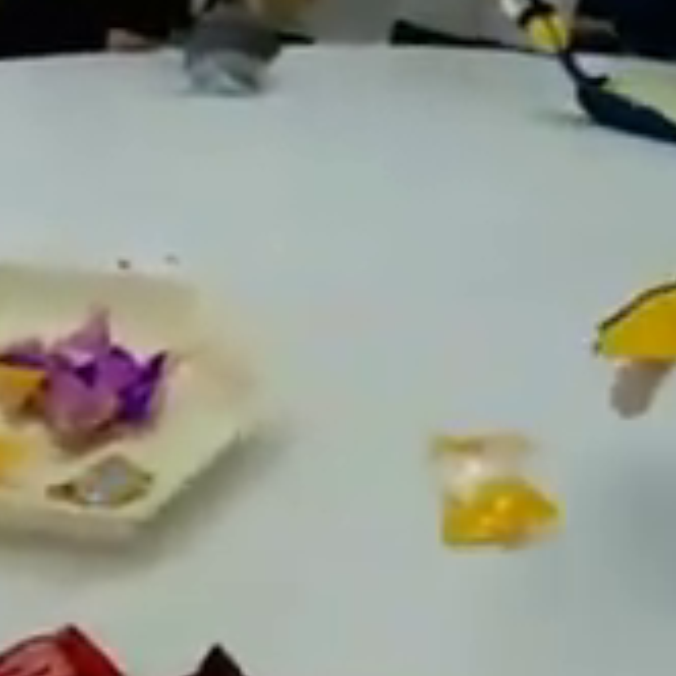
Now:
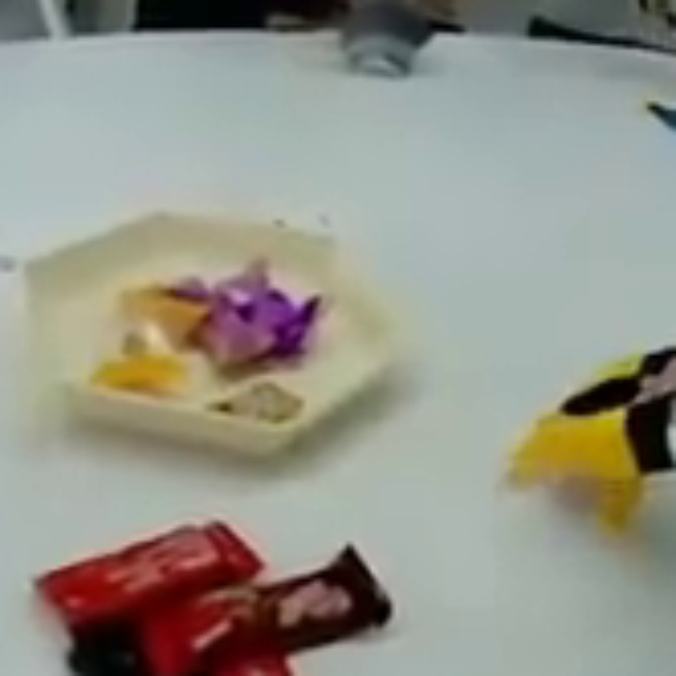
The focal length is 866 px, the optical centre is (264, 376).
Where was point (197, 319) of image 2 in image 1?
[33, 387]
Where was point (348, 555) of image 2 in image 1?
[216, 657]
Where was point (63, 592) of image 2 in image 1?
out of view
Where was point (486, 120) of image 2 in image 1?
[341, 135]
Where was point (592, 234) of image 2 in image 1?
[460, 251]
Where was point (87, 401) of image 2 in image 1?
out of view
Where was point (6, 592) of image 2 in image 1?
out of view
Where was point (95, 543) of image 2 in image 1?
out of view
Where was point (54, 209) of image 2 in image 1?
out of view
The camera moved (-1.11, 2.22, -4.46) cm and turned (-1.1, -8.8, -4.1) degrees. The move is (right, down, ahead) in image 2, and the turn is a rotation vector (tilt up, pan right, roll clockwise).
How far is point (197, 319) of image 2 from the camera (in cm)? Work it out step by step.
Match in image 1: (33, 387)
Lens distortion: small
With the camera's turn undone = (33, 387) rotated by (1.1, 8.8, 4.1) degrees = (171, 359)
Parallax in y = 359 − 319 = 40 px
Pixels from centre = 359 − 376 = -17 px
Depth = (focal length × move down − pixels from centre × move ahead) ÷ parallax = (866 × 2.22 − (-17) × (-4.46)) ÷ 40 = (1922.52 − 75.82) ÷ 40 = 1846.7 ÷ 40 = 46.2 cm
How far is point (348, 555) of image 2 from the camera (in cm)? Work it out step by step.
Match in image 1: (216, 657)
Lens distortion: too large to triangulate
Depth ≈ 34.1 cm
